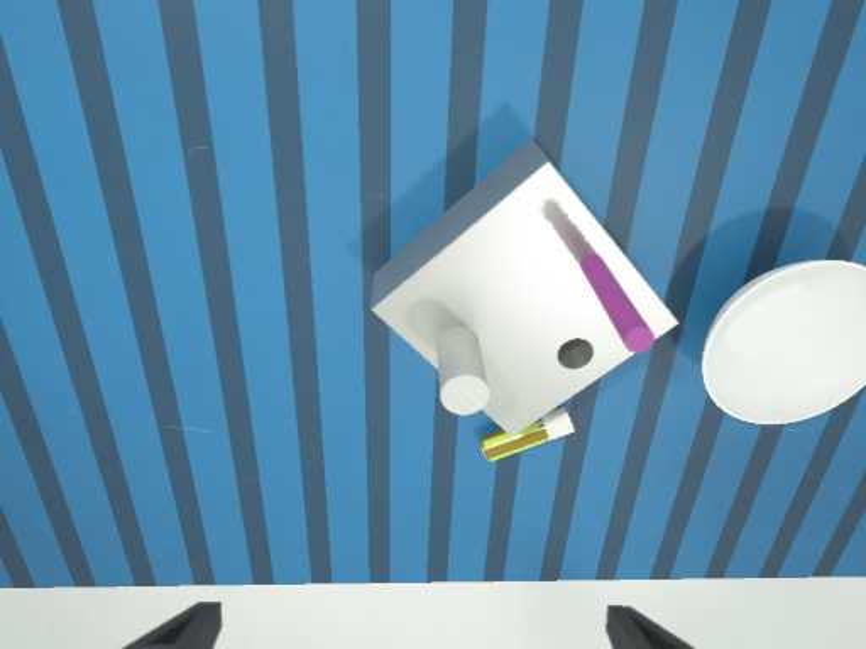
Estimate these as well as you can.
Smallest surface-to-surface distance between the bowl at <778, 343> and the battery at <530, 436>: 6.9 centimetres
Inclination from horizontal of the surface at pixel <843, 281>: 53°
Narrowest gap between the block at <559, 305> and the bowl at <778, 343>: 2.0 centimetres
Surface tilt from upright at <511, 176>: 0°
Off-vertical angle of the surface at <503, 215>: 89°
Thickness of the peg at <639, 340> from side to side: 1.0 centimetres
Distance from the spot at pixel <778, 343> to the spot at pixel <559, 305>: 13.9 centimetres
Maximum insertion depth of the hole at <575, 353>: 2.0 centimetres
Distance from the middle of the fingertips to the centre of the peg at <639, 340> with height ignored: 7.7 centimetres
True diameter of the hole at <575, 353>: 1.7 centimetres
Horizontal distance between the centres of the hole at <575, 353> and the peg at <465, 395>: 5.4 centimetres
